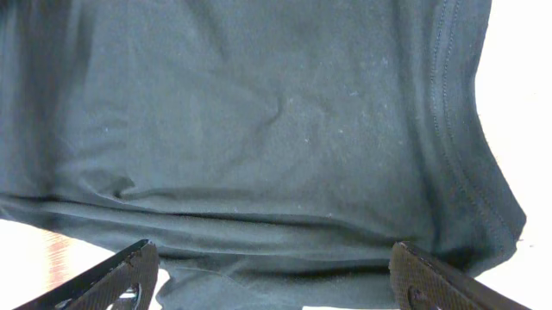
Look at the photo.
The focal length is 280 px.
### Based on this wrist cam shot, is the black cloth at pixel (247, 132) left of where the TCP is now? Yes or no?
Yes

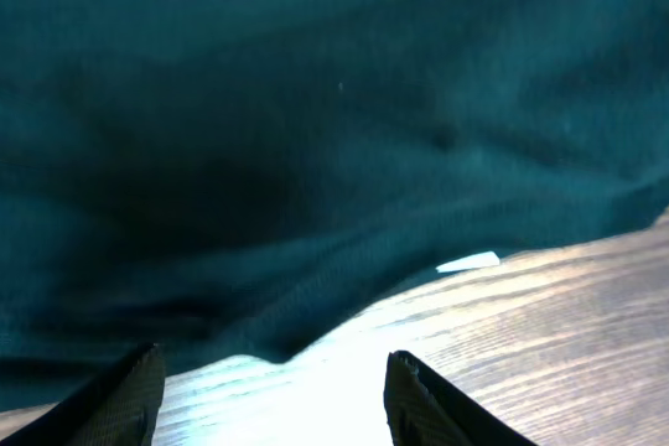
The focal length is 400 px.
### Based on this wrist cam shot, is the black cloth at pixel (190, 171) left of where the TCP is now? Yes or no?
Yes

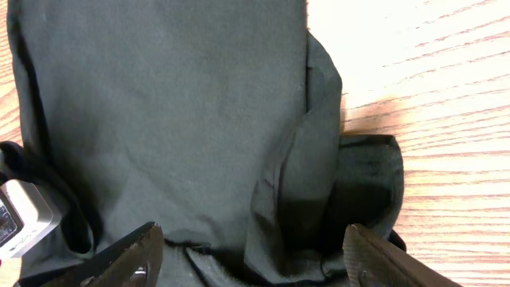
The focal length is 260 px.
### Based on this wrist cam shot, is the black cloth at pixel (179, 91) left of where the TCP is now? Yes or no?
Yes

